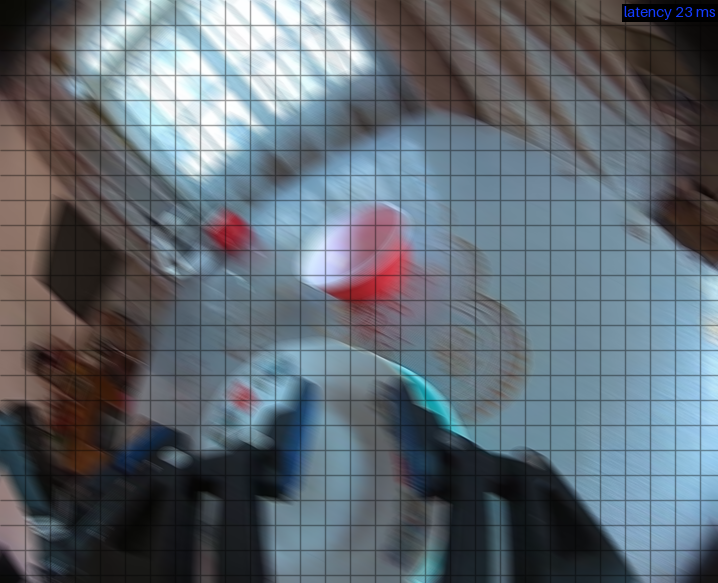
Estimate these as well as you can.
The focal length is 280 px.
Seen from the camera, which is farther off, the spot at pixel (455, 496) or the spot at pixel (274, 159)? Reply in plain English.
Between the spot at pixel (455, 496) and the spot at pixel (274, 159), the more distant from the lens is the spot at pixel (274, 159).

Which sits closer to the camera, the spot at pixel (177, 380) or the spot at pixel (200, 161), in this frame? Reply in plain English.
The spot at pixel (177, 380) and the spot at pixel (200, 161) differ in depth, and the closer of them is the spot at pixel (177, 380).

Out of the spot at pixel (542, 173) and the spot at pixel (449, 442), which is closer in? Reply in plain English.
Comparing how far the spot at pixel (542, 173) and the spot at pixel (449, 442) are from the camera, the nearer is the spot at pixel (449, 442).

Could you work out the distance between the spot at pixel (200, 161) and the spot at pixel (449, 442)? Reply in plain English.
Straight-line distance, the spot at pixel (200, 161) to the spot at pixel (449, 442): 57.7 inches.

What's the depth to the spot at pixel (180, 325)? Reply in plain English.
Looking through the camera, the spot at pixel (180, 325) is about 21.6 inches away.

